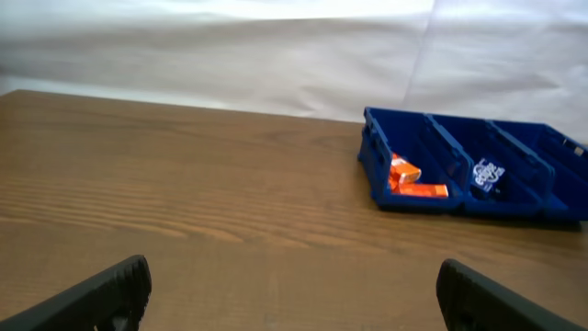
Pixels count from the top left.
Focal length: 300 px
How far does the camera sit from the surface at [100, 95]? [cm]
61.0

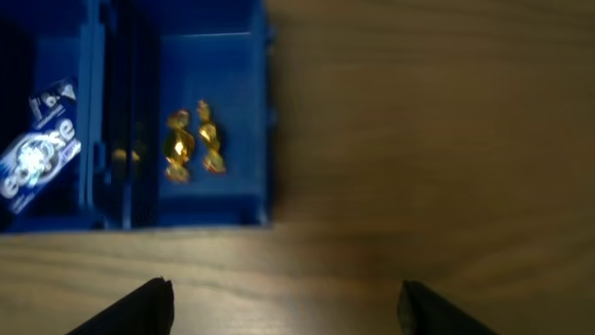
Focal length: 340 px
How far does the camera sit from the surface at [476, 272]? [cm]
26.5

